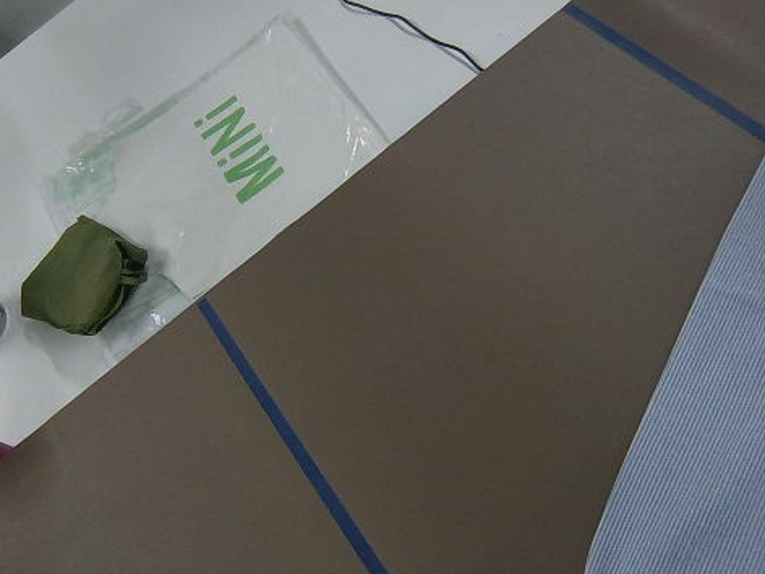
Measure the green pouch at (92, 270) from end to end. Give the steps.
Physical size ≈ 11.3 cm
Edge pixels: (49, 324), (120, 237)
Size in pixels = √((120 - 49)² + (324 - 237)²) = 112 px
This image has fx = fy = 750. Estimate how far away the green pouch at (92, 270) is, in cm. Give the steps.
Depth = focal length · physical size / size in pixels = 750 · 11.3 / 112 = 75.7 cm
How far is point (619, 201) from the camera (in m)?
0.551
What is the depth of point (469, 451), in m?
0.506
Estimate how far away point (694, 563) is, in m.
0.436
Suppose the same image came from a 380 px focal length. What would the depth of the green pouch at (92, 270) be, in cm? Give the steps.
Depth = focal length · physical size / size in pixels = 380 · 11.3 / 112 = 38.3 cm
